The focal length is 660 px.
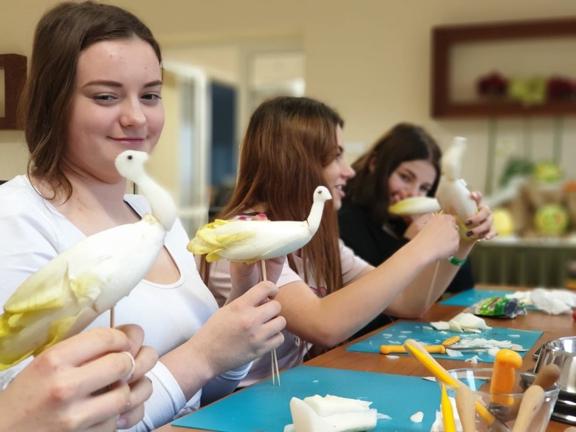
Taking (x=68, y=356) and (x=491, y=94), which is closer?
(x=68, y=356)

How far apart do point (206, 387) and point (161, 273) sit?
24 cm

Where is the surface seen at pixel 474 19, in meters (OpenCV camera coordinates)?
(1.20, -1.25, 4.22)

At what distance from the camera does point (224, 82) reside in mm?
7973

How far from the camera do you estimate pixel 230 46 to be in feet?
17.2

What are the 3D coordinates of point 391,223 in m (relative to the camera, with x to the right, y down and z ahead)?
(0.37, 0.03, 2.38)

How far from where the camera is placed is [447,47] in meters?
4.23

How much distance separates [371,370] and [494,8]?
11.9 feet

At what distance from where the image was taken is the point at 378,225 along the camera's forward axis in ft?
7.58

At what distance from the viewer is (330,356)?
122cm

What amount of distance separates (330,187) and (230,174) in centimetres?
706

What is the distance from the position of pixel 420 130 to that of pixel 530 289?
0.67m

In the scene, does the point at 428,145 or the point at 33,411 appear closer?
the point at 33,411

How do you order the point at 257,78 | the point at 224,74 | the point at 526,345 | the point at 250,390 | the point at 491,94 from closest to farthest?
the point at 250,390 < the point at 526,345 < the point at 491,94 < the point at 257,78 < the point at 224,74

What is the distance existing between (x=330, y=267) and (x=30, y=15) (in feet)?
2.88

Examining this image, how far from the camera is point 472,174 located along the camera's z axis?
14.0 ft

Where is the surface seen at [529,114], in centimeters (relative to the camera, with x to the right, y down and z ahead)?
(148, -62, 405)

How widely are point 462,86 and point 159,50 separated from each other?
3464 millimetres

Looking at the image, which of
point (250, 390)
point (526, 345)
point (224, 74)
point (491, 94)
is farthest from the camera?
point (224, 74)

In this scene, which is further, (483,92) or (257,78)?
(257,78)

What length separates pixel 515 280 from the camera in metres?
3.89

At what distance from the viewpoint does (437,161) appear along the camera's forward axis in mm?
2395

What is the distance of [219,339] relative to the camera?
3.11 feet
